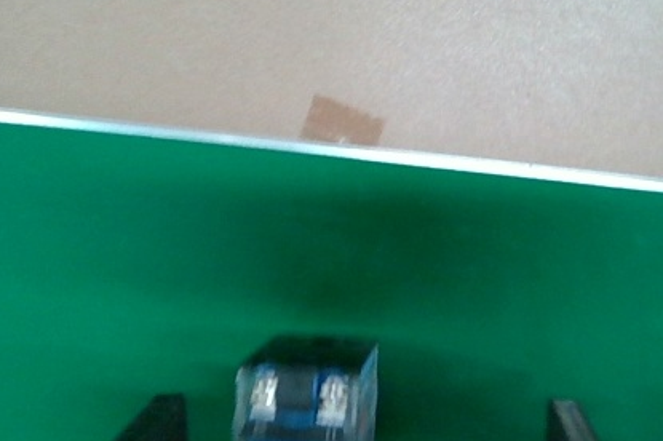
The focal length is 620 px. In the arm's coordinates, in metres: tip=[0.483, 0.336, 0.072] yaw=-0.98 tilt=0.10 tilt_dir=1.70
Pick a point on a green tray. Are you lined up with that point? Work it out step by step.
Green tray: pixel (87, 267)
Going straight down, the gripper lands at: (372, 414)
Gap right in the image ≈ -0.083 m
Gap up in the image ≈ 0.039 m
Image right, in the arm's axes = (cos(yaw), sin(yaw)) = (cos(-0.98), sin(-0.98)) = (0.557, -0.830)
Image up, in the arm's axes = (-sin(yaw), cos(yaw)) = (0.830, 0.557)
Move = gap right * image right + gap up * image up = -0.083 * (0.557, -0.830) + 0.039 * (0.830, 0.557) = (-0.014, 0.091) m
Goal = tip + move = (0.483, 0.336) + (-0.014, 0.091) = (0.469, 0.427) m
Length of the move = sqrt((-0.014)^2 + 0.091^2) = 0.092 m
Lined up (within 0.02 m)? 0.092 >= 0.02, so no
